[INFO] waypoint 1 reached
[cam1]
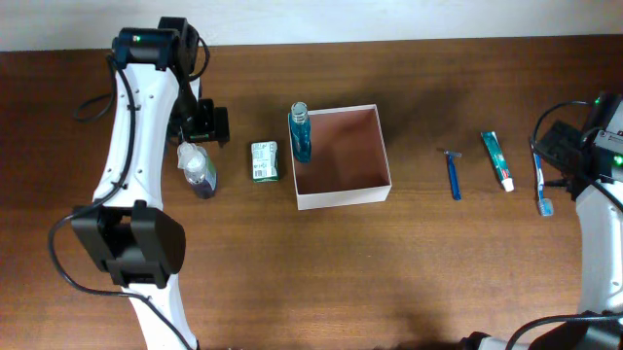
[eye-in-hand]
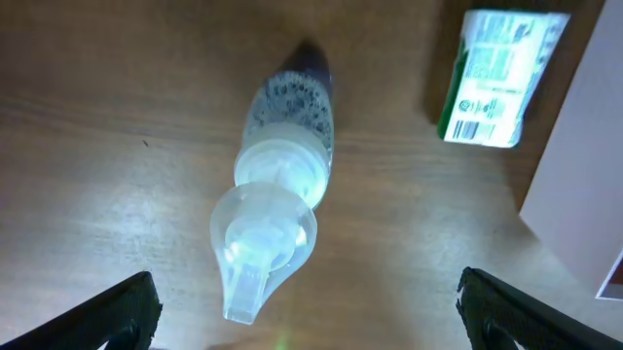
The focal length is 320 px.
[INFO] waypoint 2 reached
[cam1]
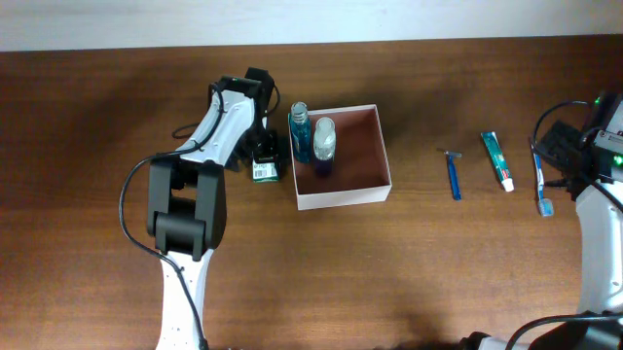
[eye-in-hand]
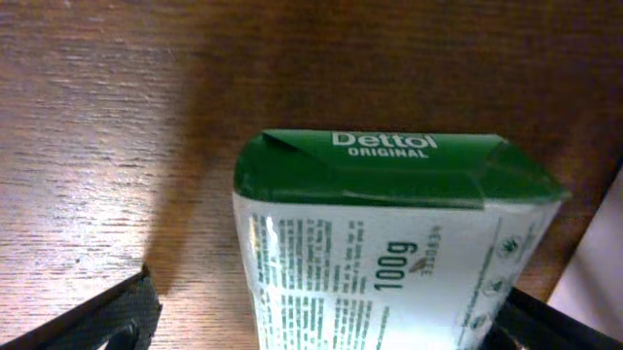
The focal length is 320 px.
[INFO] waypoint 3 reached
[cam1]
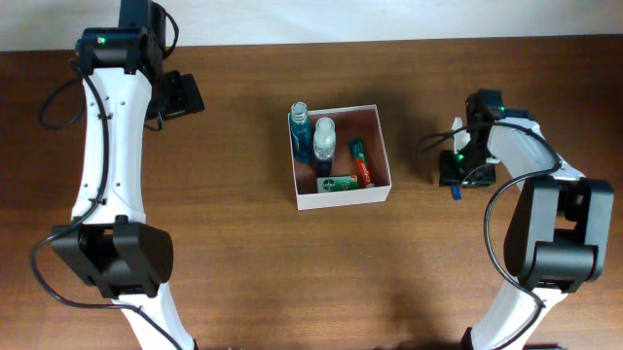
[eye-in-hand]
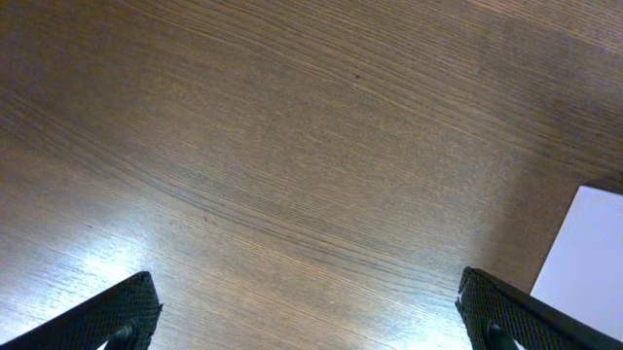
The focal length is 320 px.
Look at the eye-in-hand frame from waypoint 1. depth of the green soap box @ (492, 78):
202 millimetres.
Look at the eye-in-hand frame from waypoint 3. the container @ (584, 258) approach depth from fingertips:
154 millimetres.
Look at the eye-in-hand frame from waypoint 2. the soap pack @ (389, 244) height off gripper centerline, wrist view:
40 millimetres up.
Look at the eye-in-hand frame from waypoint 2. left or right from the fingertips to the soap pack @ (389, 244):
Right.
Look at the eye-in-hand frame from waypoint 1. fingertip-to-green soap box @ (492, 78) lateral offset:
117 millimetres to the right.
